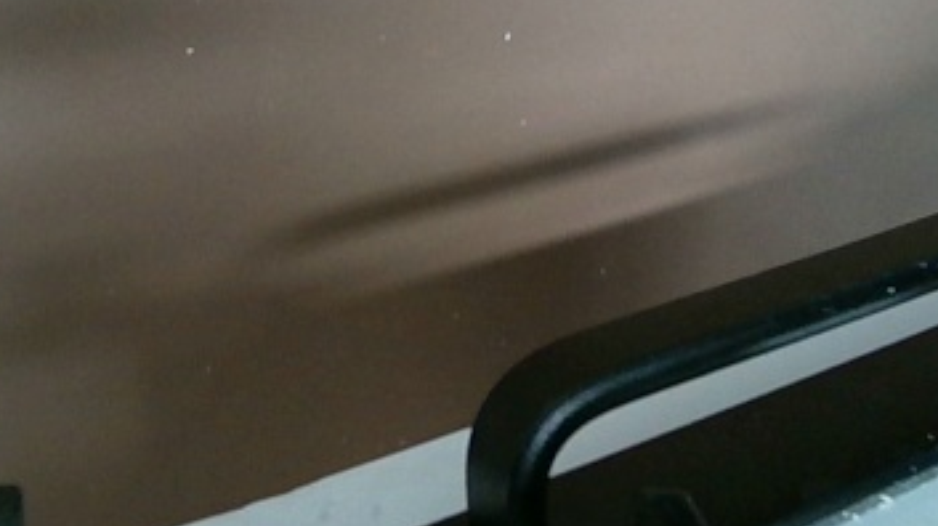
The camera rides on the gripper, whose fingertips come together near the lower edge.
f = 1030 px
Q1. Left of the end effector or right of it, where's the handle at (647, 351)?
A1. right

